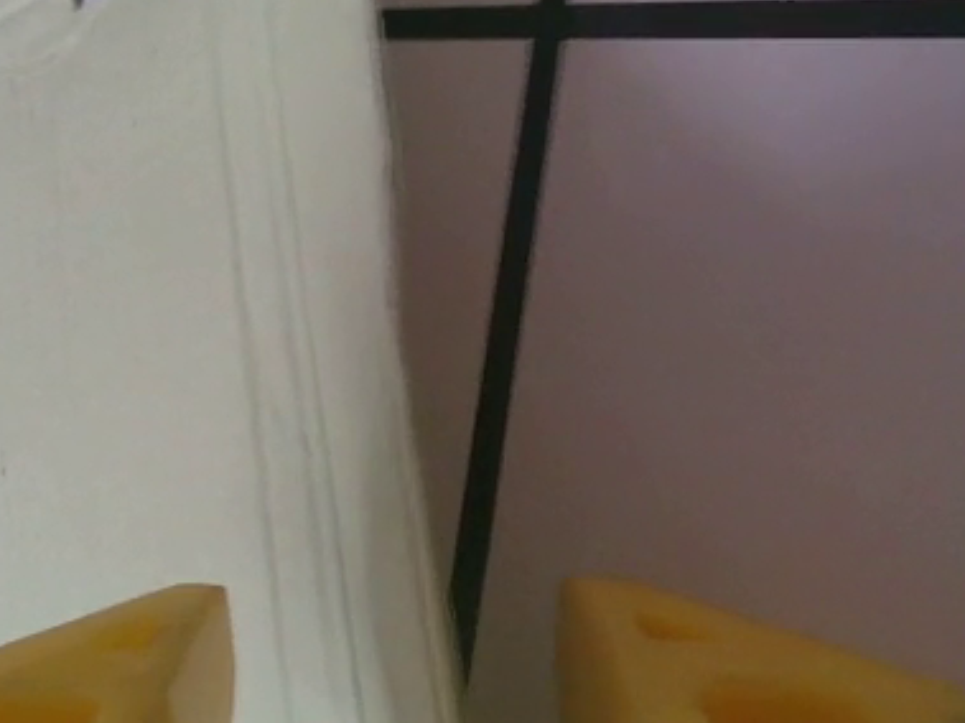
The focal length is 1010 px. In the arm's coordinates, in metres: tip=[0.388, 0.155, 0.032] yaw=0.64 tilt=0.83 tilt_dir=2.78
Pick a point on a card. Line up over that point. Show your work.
Card: pixel (67, 355)
Spot straight below the gripper: (482, 608)
Gap right in the picture ~ -0.063 m
Gap up in the picture ~ 0.032 m
Picture right, in the arm's axes = (cos(yaw), sin(yaw)) = (cos(0.64), sin(0.64)) = (0.802, 0.597)
Picture up, in the arm's axes = (-sin(yaw), cos(yaw)) = (-0.597, 0.802)
Move = gap right * picture right + gap up * picture up = -0.063 * (0.802, 0.597) + 0.032 * (-0.597, 0.802) = (-0.070, -0.012) m
Goal = tip + move = (0.388, 0.155) + (-0.070, -0.012) = (0.318, 0.143) m
Distance to move = sqrt((-0.070)**2 + (-0.012)**2) = 0.071 m
Lined up before the move (within 0.02 m)? 0.071 >= 0.02, so no
